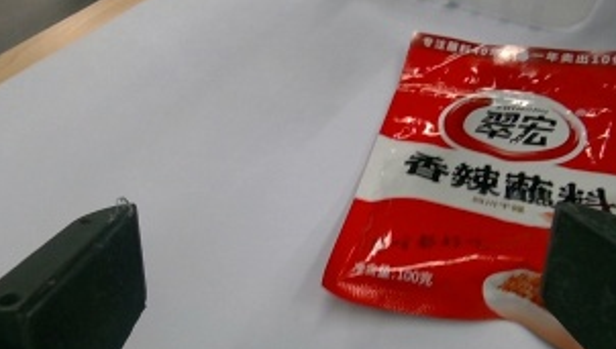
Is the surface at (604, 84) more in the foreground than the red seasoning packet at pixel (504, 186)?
No.
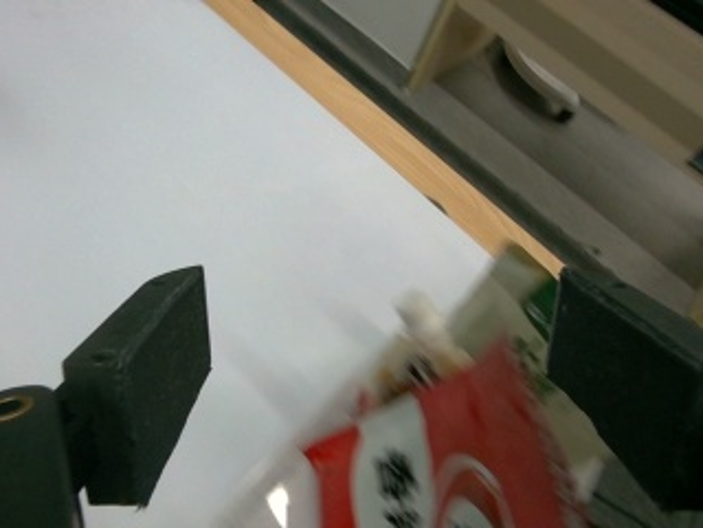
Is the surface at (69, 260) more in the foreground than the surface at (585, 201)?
Yes.
